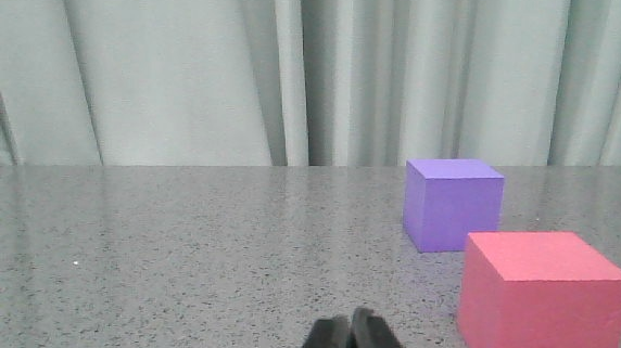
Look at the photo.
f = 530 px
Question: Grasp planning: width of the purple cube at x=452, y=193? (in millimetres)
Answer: Around 79 mm, I'd say.

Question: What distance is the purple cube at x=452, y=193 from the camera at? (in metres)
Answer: Its depth is about 0.40 m.

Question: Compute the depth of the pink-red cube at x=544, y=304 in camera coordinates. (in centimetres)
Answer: Its depth is about 24 cm.

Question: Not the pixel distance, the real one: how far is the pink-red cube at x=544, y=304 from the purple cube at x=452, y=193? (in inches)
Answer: Best guess: 7 in.

